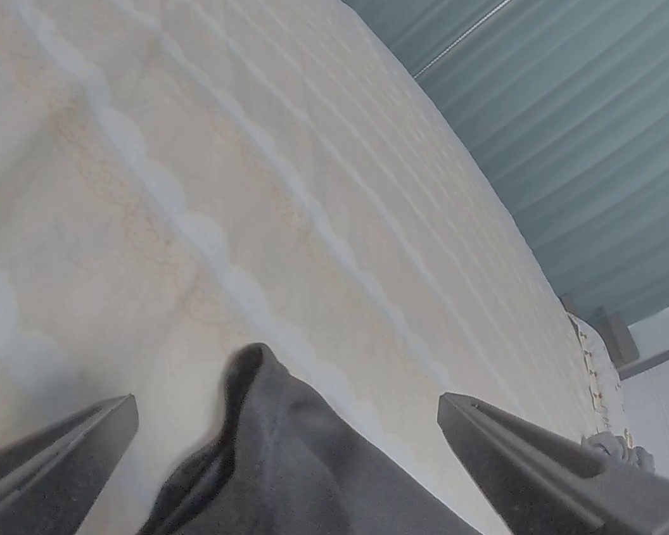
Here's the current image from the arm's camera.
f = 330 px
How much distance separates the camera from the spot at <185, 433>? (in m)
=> 0.092
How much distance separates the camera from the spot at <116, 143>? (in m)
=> 0.110
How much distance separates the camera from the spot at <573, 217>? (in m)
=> 1.375
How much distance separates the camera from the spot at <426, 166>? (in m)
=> 0.458
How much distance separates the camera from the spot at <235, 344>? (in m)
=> 0.120
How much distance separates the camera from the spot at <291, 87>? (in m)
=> 0.252
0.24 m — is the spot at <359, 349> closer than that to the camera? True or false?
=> true
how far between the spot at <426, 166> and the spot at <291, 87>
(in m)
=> 0.265
